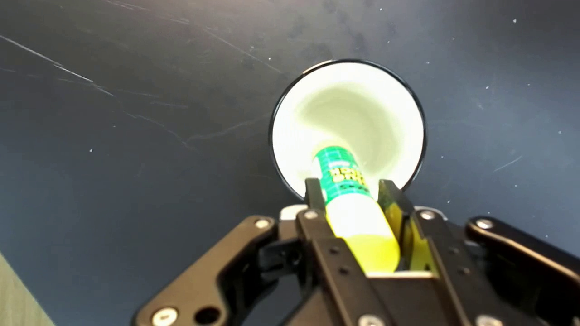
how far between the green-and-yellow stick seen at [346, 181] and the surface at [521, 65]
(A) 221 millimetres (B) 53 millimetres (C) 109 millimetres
(A)
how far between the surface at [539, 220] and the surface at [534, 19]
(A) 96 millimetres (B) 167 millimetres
(B)
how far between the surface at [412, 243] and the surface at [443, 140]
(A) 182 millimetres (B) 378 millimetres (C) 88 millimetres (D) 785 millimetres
(A)
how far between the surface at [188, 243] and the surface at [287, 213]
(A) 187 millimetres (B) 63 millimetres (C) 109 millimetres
(A)
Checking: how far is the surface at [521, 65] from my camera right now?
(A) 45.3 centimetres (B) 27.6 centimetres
(B)
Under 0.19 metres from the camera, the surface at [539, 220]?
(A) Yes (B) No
(B)
